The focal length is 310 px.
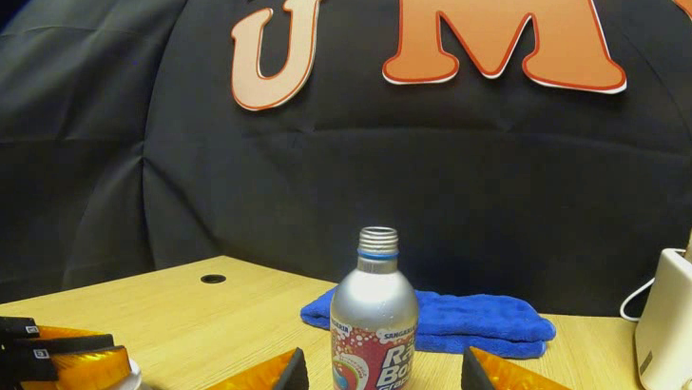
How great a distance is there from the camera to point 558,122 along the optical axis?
0.334m

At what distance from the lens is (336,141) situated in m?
0.537

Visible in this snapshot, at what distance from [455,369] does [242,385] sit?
0.939 ft

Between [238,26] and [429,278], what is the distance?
0.820m

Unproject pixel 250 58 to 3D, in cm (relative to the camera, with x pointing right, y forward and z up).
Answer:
(-23.3, 63.7, 36.9)

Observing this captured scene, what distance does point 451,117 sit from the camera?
1.376 feet

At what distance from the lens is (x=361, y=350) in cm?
16.8

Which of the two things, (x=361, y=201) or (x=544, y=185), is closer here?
(x=544, y=185)

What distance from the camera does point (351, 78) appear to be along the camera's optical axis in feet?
1.637

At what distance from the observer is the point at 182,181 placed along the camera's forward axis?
0.813 meters

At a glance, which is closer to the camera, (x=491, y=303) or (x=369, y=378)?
(x=369, y=378)

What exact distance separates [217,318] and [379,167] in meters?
0.384

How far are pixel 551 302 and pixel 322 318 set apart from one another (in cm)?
36.7

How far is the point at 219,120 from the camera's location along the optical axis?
0.697m

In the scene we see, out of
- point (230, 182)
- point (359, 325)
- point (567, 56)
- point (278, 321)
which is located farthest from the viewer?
point (230, 182)

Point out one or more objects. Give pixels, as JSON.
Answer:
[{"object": "water bottle", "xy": [374, 341]}]

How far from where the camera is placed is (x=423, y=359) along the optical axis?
0.316 m

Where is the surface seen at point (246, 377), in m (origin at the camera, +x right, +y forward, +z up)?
(-0.045, 0.104, -0.085)
